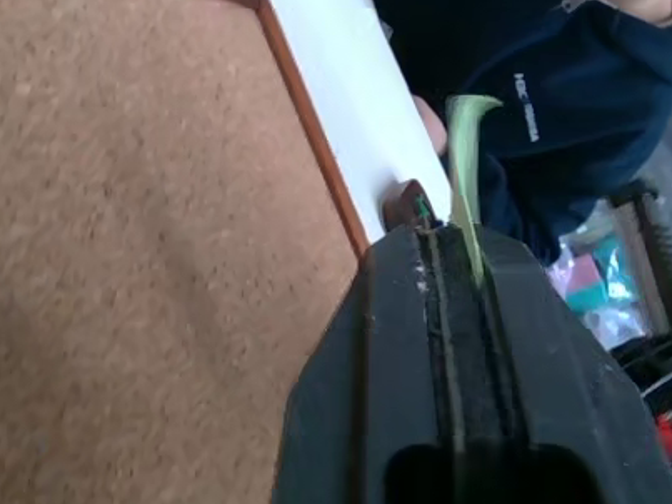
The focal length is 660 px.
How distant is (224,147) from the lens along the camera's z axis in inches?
8.64

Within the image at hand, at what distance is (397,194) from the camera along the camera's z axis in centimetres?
46.8

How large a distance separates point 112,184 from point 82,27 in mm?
45

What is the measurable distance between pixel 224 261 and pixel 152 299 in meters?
0.038

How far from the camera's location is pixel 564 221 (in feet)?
2.673

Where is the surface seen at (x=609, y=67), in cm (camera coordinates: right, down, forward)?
(32.1, -21.6, 73.3)

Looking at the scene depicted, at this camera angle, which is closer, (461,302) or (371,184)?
(461,302)

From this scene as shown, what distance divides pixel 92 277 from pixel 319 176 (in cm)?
16.8

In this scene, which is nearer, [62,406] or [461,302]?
[461,302]

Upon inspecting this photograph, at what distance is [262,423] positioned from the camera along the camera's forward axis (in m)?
0.183

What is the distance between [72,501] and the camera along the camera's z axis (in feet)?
0.395

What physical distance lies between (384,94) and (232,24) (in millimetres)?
341

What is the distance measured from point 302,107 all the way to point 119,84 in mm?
138

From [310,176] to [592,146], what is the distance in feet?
1.938

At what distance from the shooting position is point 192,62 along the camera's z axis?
0.219 meters

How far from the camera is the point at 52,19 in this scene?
0.160m

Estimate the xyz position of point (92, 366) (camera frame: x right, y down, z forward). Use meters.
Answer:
(-0.048, 0.022, 0.134)

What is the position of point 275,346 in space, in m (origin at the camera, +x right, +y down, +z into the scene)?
(-0.018, 0.028, 0.204)

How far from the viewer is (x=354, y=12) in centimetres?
59.8

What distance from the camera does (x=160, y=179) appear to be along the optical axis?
179mm

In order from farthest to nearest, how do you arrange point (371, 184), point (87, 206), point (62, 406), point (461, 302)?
point (371, 184) → point (87, 206) → point (62, 406) → point (461, 302)

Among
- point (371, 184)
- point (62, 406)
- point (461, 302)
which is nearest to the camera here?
point (461, 302)
